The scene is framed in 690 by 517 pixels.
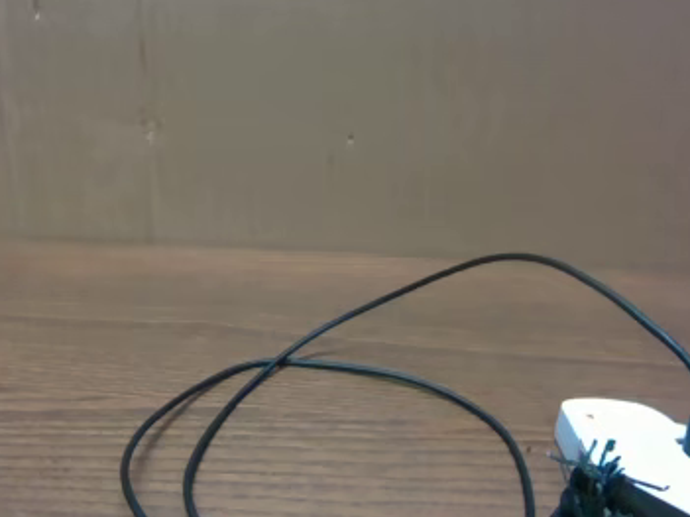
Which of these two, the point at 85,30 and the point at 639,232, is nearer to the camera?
the point at 85,30

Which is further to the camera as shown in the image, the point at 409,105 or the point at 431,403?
the point at 409,105

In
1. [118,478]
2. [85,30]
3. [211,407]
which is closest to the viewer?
[118,478]

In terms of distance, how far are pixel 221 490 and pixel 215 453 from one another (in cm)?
3.1

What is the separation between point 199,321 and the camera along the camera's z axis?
50.2cm

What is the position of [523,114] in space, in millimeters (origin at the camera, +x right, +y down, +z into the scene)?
(156, -128, 598)

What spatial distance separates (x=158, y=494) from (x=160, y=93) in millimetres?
384

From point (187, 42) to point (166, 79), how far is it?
0.04 m

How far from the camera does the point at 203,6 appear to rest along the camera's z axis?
0.56m

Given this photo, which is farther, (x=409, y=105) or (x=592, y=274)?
(x=592, y=274)

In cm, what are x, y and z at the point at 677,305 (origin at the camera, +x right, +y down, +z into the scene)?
(27.7, 4.0, 58.2)

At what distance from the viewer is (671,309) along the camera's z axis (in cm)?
57.7

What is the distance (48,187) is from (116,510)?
40.2cm

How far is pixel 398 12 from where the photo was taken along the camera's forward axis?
56.2 cm

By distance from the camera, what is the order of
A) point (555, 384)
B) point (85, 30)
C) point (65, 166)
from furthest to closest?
point (65, 166) → point (85, 30) → point (555, 384)

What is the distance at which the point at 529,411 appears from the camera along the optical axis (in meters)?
0.43

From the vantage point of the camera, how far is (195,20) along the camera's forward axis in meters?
0.56

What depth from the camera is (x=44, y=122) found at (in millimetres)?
589

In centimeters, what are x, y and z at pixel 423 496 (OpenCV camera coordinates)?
(4.1, 12.8, 35.2)

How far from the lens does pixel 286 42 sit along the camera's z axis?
568 mm

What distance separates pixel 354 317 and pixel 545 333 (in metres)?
0.15

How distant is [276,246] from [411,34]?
235 millimetres

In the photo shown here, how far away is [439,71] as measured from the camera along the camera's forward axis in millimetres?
582
